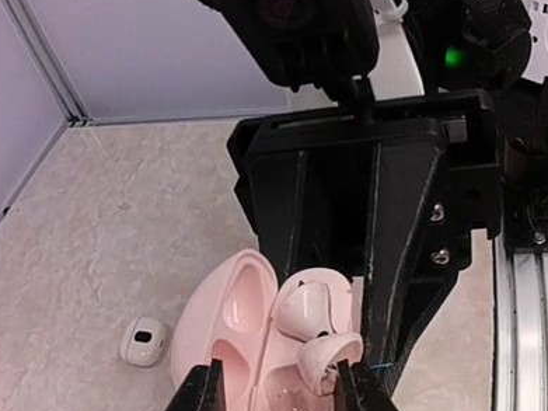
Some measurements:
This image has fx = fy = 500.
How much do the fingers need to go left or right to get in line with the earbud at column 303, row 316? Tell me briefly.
That's 7 mm to the right.
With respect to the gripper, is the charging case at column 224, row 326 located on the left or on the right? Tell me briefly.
Looks like left.
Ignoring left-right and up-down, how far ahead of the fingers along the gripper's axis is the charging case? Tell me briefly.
20 mm ahead.
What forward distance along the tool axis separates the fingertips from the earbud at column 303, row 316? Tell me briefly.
24 mm forward.
